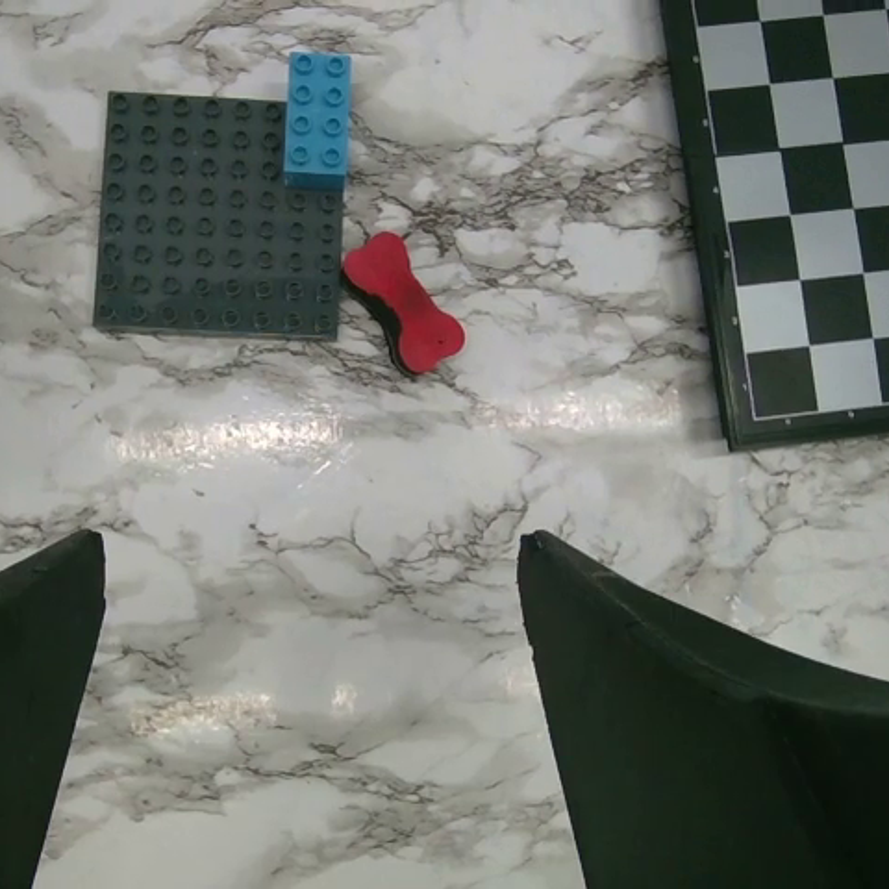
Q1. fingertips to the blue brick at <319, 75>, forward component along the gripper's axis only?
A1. 30.4 centimeters

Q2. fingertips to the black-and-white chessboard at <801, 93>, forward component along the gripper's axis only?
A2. 31.7 centimeters

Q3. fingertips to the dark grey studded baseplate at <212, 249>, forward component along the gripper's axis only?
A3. 24.7 centimeters

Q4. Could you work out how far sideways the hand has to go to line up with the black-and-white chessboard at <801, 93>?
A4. Right by 25.5 centimeters

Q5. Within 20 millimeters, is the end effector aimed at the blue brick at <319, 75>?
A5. No

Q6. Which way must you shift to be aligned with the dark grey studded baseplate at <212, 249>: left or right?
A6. Left

